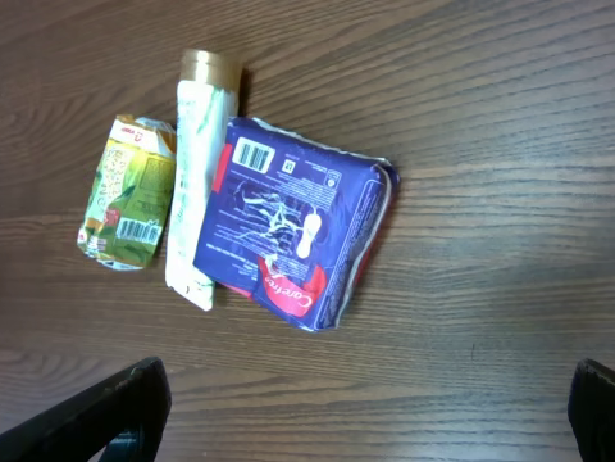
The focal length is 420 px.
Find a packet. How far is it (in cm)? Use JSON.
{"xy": [132, 188], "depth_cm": 36.2}
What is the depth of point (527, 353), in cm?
28.4
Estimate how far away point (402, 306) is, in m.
0.317
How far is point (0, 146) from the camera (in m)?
0.502
